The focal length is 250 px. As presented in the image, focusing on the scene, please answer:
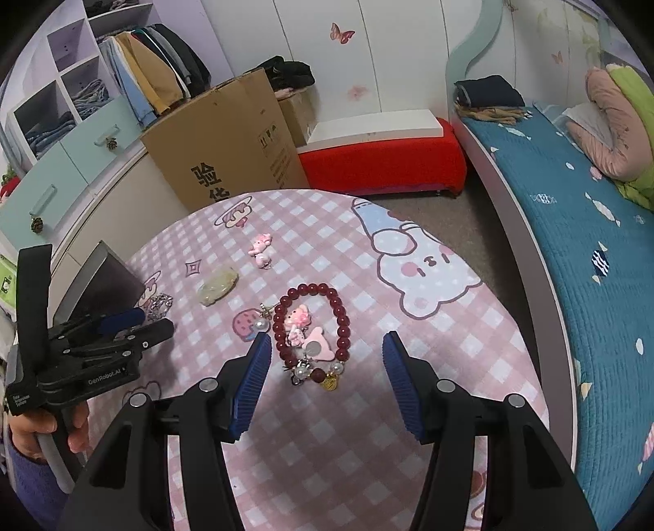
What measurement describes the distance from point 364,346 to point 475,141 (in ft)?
3.438

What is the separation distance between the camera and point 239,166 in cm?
76.5

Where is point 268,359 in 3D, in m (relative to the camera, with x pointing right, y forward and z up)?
(-0.028, 0.111, -0.040)

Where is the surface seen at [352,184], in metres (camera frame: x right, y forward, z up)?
(0.120, 1.187, 0.434)

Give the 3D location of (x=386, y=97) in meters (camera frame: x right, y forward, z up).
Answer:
(0.312, 1.084, 0.941)

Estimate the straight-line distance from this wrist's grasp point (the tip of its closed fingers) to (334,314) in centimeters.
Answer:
3.8

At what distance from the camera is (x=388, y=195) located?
4.203ft

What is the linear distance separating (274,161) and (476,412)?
0.929 meters

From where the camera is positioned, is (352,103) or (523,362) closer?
(523,362)

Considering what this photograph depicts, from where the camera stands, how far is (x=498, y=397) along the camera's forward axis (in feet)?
0.343

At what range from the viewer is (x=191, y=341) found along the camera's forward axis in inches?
7.30

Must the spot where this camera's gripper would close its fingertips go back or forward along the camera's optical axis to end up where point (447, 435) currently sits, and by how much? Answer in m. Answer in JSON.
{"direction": "back", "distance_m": 0.077}

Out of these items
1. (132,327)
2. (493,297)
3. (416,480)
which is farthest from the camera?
(132,327)

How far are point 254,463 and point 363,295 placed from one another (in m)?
0.134

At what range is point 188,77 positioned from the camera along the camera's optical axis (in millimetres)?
818

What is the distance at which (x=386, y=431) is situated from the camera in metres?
0.115

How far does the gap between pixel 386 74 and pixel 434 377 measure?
1.408 metres

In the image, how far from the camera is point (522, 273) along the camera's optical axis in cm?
56.0

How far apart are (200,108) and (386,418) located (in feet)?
2.750

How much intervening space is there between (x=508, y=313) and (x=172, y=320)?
27.7 cm

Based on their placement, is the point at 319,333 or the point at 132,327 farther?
the point at 132,327

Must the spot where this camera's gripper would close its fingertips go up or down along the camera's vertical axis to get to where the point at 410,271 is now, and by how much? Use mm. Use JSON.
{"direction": "up", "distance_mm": 37}

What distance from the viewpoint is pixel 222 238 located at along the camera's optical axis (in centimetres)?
25.5

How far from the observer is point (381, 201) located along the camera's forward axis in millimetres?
1267

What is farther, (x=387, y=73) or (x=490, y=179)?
(x=387, y=73)

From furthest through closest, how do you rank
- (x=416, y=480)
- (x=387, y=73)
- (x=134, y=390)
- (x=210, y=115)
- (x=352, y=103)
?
(x=352, y=103), (x=387, y=73), (x=210, y=115), (x=134, y=390), (x=416, y=480)

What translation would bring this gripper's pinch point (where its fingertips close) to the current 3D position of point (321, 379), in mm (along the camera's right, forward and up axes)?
(-5, 10, -26)
